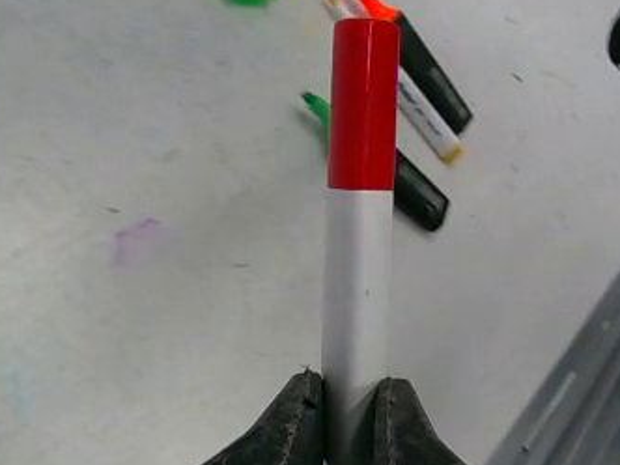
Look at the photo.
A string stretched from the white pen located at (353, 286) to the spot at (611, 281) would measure 41 cm.
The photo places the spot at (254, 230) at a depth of 33 cm.
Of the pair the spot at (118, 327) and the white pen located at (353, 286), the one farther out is the spot at (118, 327).
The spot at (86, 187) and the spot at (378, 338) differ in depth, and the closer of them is the spot at (378, 338).
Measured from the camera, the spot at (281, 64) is 37 cm away.
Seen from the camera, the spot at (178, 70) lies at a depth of 33 cm.
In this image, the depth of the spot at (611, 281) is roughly 49 cm.
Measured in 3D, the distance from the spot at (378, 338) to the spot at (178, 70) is 23 cm.
